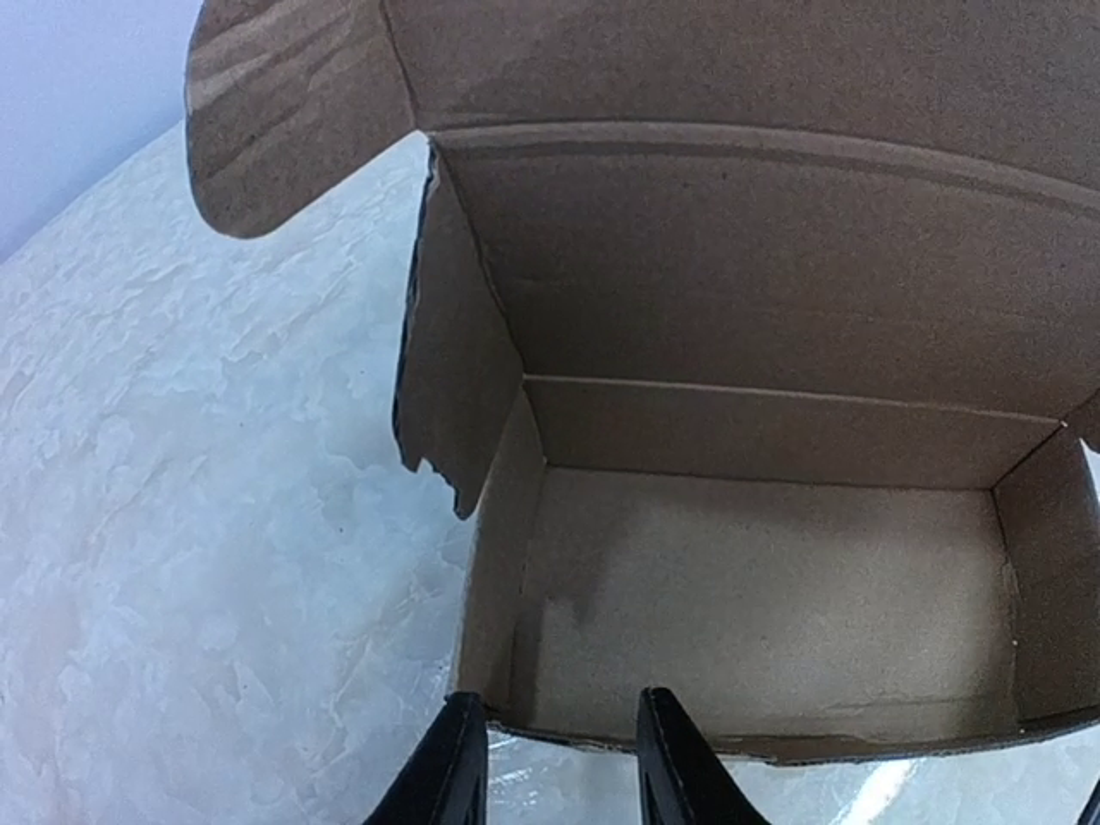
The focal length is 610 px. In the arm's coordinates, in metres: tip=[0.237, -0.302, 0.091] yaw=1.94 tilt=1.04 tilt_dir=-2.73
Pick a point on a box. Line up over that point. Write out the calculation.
Box: pixel (750, 348)
Spot straight below the gripper: (581, 736)
Offset right in the image ~ 0.046 m
Offset up in the image ~ 0.078 m
Image right, in the arm's axes = (cos(yaw), sin(yaw)) = (cos(1.94), sin(1.94)) = (-0.361, 0.933)
Image up, in the arm's axes = (-sin(yaw), cos(yaw)) = (-0.933, -0.361)
Move = offset right * image right + offset up * image up = 0.046 * (-0.361, 0.933) + 0.078 * (-0.933, -0.361) = (-0.089, 0.015) m
New position = tip + move = (0.237, -0.302) + (-0.089, 0.015) = (0.148, -0.287) m
Length of the move = sqrt((-0.089)**2 + 0.015**2) = 0.090 m
Lined up already (within 0.02 m)? 0.090 >= 0.02, so no
